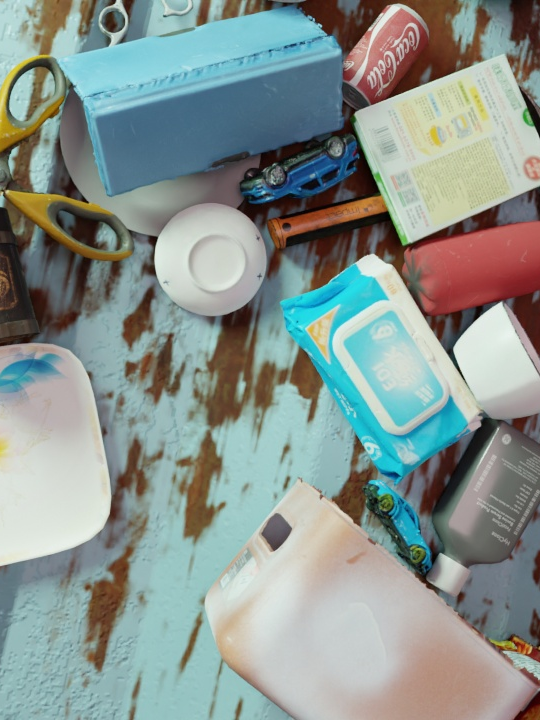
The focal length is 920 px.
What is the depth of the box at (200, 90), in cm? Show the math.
Endpoints: (86, 127), (341, 56)
Actual span ≈ 23.8 cm
Span in the image = √((341 − 86)² + (127 − 56)²) = 265 px
Distance = focal length × actual span / span in the image = 920 × 23.8 / 265 = 82.6 cm
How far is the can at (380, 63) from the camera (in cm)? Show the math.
Endpoints: (414, 10), (346, 104)
Actual span ≈ 11.1 cm
Span in the image = √((414 − 346)² + (104 − 10)²) = 116 px
Distance = focal length × actual span / span in the image = 920 × 11.1 / 116 = 88.0 cm
